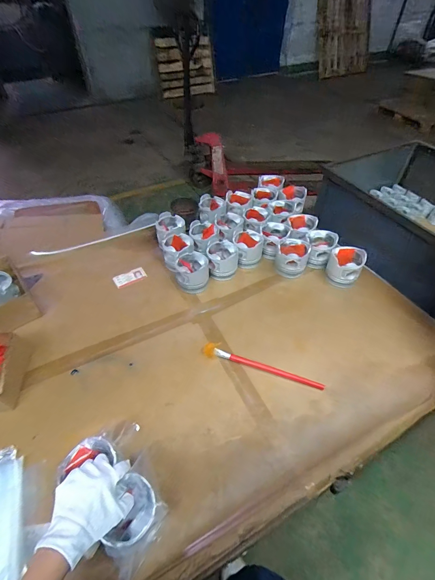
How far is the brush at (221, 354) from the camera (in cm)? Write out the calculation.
Edges: (202, 349), (324, 385)
Physical size across the view ≈ 29.1 cm
Apparent size = √((324 - 202)² + (385 - 349)²) = 127 px
Focal length ≈ 310 px
Depth = focal length · physical size / apparent size = 310 · 29.1 / 127 = 71.0 cm
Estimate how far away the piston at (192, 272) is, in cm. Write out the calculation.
Edges: (194, 250), (194, 293)
Physical size across the view ≈ 12.2 cm
Apparent size = 293 - 250 = 43 px
Depth = focal length · physical size / apparent size = 310 · 12.2 / 43 = 88.0 cm
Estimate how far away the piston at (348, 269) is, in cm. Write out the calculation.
Edges: (326, 265), (364, 265)
Physical size across the view ≈ 11.0 cm
Apparent size = 364 - 326 = 38 px
Depth = focal length · physical size / apparent size = 310 · 11.0 / 38 = 89.7 cm
